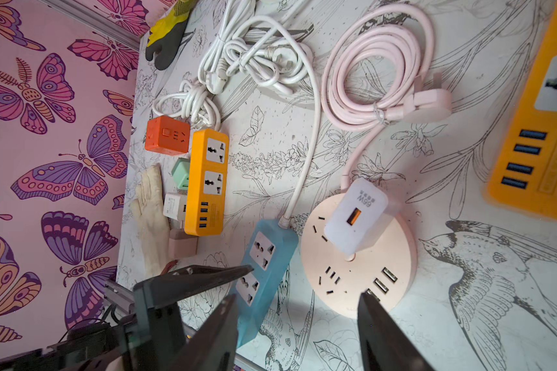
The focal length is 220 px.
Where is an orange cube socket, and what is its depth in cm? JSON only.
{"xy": [168, 134], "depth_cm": 42.7}
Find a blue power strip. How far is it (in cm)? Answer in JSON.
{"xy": [269, 253], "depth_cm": 26.3}
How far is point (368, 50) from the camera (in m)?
0.239
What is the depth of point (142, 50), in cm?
69.0
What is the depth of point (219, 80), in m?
0.381
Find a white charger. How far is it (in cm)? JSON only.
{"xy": [366, 211], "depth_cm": 15.3}
